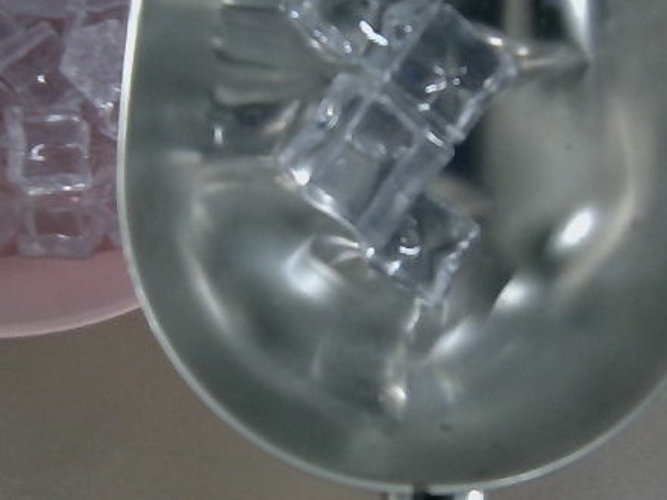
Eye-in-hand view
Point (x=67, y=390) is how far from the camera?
Point (x=67, y=390) sits about 0.294 m away.
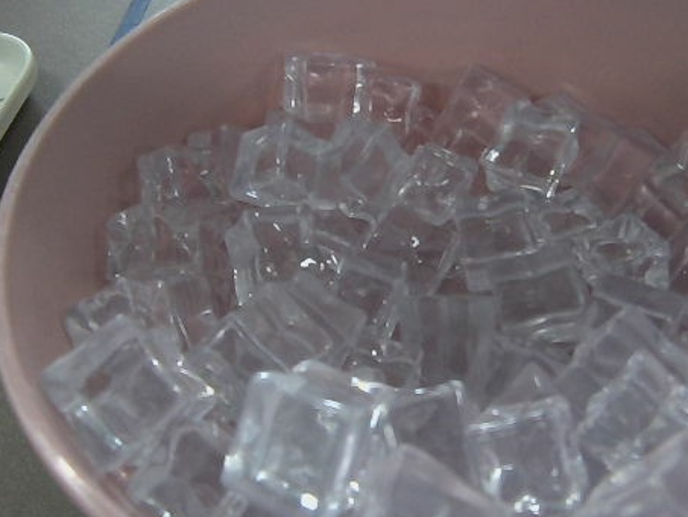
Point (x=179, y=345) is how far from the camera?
Point (x=179, y=345) sits about 0.175 m away.
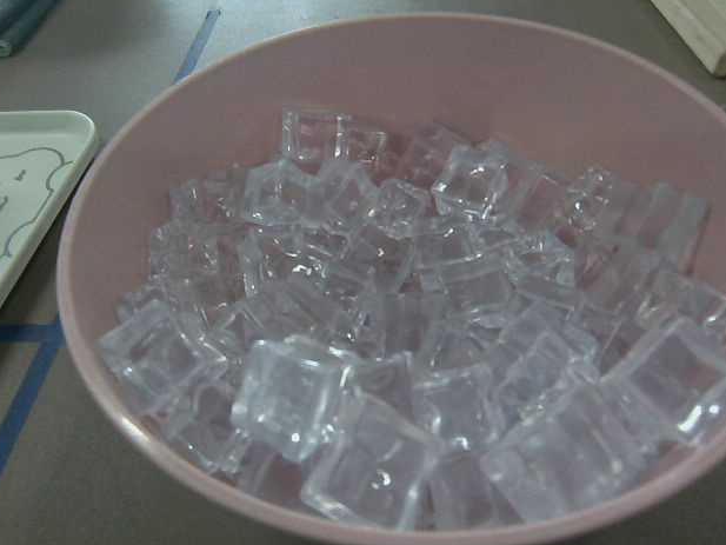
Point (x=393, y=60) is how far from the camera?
Point (x=393, y=60) sits about 0.226 m away.
